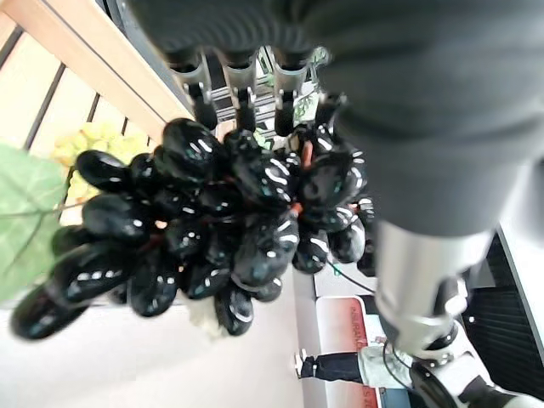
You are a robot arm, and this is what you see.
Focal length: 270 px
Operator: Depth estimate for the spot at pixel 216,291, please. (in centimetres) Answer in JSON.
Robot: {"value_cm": 12.2}
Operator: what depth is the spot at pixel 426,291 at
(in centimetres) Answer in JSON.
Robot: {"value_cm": 8.6}
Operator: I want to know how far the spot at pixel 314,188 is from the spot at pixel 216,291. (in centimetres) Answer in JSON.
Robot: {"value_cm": 6.5}
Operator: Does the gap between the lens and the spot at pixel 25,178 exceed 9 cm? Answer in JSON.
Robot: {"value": true}
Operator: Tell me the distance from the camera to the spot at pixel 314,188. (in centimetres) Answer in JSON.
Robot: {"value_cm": 12.0}
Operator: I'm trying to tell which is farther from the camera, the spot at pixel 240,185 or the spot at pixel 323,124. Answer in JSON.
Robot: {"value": "spot at pixel 323,124"}
